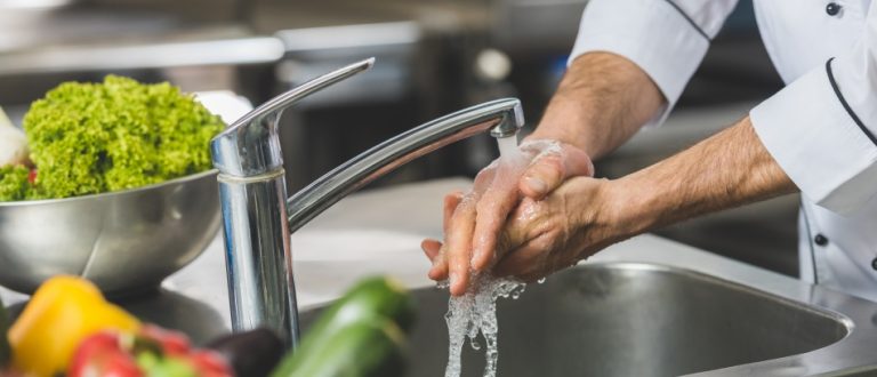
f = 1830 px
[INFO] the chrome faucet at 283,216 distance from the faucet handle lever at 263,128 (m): 0.09
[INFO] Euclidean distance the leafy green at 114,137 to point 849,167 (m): 0.67
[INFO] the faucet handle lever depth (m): 1.40
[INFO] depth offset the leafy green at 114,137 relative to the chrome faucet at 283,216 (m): 0.24
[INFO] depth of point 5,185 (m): 1.66
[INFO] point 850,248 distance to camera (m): 1.87
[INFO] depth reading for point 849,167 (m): 1.62
